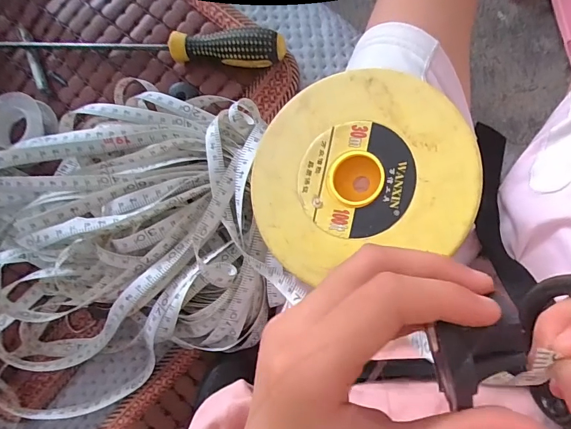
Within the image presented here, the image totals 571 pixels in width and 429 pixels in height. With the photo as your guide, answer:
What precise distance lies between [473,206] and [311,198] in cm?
10.2

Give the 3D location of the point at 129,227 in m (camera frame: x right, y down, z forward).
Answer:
(-0.124, 0.011, 0.325)

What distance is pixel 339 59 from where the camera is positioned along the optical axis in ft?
1.200

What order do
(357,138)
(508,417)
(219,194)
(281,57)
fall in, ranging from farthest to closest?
1. (281,57)
2. (219,194)
3. (357,138)
4. (508,417)

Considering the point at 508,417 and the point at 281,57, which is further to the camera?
the point at 281,57

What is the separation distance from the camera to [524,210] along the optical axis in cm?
27.9

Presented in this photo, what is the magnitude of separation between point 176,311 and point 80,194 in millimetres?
127

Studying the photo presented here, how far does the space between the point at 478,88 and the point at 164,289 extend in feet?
2.322

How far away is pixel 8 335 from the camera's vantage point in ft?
1.312

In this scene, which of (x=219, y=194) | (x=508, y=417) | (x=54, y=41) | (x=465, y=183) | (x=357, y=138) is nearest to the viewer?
(x=508, y=417)

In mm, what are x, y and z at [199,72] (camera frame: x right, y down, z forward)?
(-79, -132, 374)

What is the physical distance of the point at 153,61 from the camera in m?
0.378

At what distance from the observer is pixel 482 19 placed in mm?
718

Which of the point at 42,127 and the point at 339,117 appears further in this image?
the point at 42,127

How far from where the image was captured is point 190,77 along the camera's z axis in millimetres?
374

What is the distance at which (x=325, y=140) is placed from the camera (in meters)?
0.268

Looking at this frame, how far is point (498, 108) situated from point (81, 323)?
0.768m

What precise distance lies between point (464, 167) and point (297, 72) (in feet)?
0.640

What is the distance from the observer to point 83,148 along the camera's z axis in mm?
344

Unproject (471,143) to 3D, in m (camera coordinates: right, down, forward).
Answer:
(0.114, -0.044, 0.234)

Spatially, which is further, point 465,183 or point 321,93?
point 321,93

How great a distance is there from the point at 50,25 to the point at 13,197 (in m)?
0.174

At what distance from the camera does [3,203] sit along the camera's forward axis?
355 millimetres
